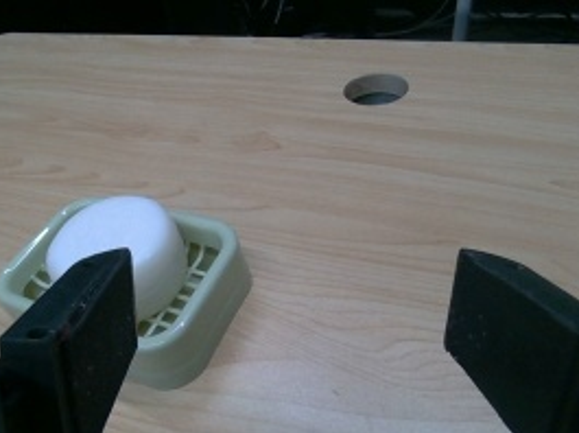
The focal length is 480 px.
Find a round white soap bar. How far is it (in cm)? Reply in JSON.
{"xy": [130, 224], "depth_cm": 23.0}
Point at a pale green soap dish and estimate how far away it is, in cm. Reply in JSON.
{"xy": [180, 333], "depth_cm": 20.8}
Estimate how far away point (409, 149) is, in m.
0.32
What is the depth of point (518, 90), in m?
0.34
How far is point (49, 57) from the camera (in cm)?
55.1
